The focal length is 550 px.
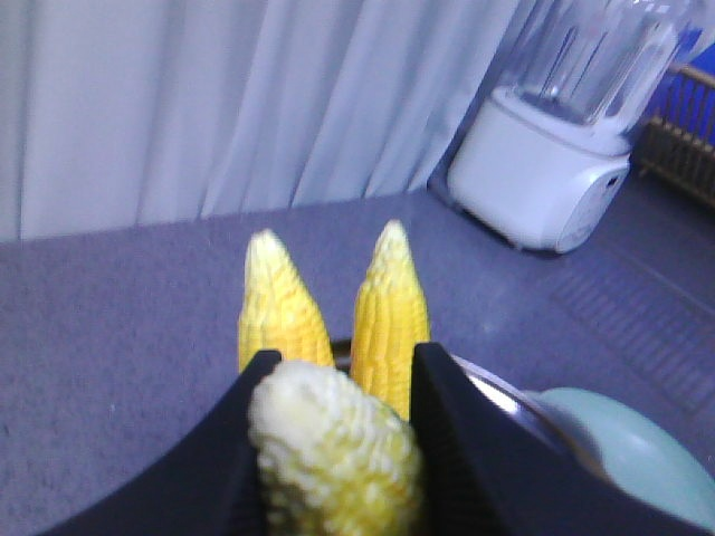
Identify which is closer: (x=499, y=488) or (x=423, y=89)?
(x=499, y=488)

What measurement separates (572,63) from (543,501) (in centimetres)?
80.6

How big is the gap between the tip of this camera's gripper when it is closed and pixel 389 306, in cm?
16.8

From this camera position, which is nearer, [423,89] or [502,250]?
[423,89]

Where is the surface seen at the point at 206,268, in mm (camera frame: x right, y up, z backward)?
(-139, -25, -556)

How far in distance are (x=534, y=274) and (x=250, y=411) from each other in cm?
74.6

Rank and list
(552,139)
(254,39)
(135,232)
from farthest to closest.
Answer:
(552,139), (135,232), (254,39)

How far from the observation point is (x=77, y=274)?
493mm

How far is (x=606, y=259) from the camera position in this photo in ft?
2.938

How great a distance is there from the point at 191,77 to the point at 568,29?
1.661ft

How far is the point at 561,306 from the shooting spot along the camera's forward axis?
2.395 feet

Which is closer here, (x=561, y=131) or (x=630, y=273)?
(x=561, y=131)

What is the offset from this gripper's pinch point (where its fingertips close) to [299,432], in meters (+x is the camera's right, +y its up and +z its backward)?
(-0.007, 0.002, 0.038)

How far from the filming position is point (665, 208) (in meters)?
1.221

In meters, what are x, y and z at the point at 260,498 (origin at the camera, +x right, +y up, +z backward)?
(-0.010, -0.031, -0.067)

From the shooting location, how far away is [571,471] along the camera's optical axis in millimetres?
71

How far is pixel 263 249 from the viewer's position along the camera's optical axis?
0.244m

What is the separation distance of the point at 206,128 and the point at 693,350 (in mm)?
680

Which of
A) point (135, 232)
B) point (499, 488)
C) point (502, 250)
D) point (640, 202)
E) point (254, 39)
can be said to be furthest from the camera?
point (640, 202)

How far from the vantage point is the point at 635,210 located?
114.2cm

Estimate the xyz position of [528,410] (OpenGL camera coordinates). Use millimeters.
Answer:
(110, -100, -334)

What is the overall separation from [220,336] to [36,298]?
150mm

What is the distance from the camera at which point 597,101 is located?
2.563 feet

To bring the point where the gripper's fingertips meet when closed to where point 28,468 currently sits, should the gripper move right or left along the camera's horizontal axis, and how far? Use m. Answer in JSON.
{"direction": "left", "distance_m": 0.195}

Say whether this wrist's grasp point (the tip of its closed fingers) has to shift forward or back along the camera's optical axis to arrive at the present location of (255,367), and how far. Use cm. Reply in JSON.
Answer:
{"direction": "back", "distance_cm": 1.8}

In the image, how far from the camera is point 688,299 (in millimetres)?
872

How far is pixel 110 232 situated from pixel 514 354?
17.40 inches
